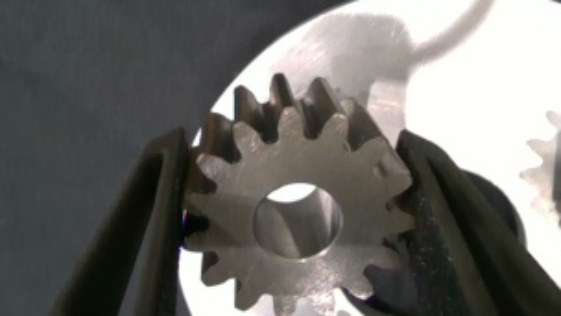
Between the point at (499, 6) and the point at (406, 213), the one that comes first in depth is the point at (406, 213).
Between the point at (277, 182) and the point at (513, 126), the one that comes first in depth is the point at (277, 182).
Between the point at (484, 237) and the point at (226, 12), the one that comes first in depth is the point at (484, 237).
